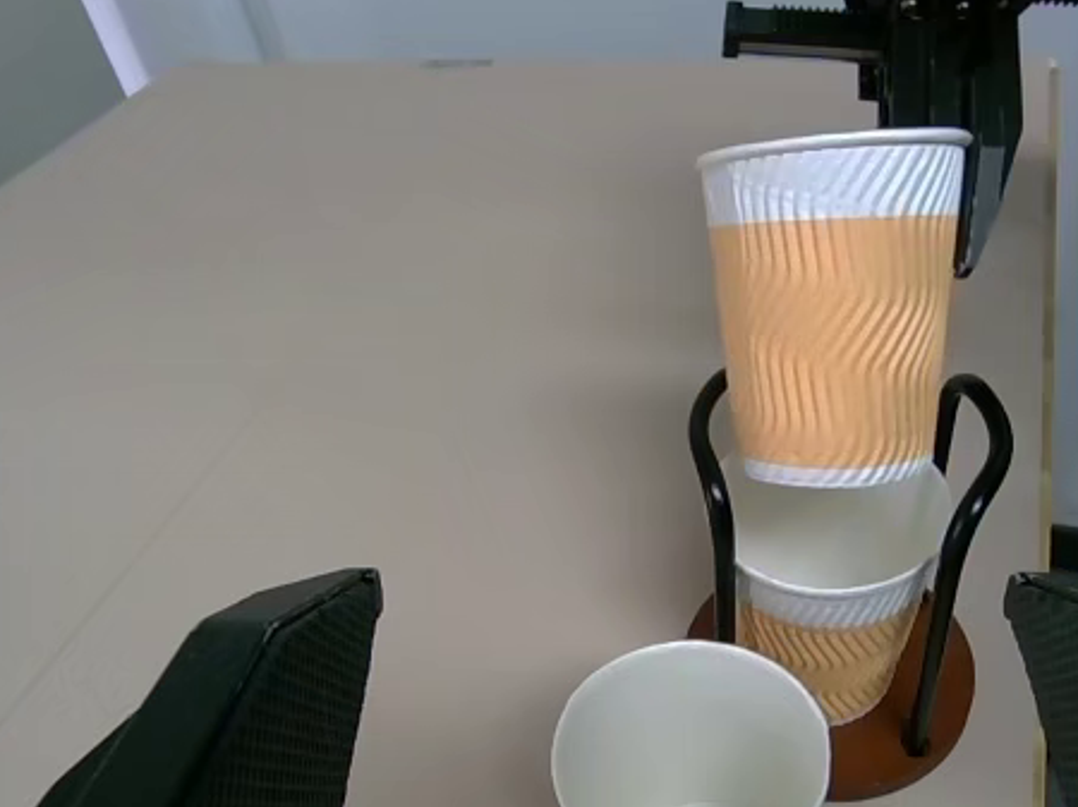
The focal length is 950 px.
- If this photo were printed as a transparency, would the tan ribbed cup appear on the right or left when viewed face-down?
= left
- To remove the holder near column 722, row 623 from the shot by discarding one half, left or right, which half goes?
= right
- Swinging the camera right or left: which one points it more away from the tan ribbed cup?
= left
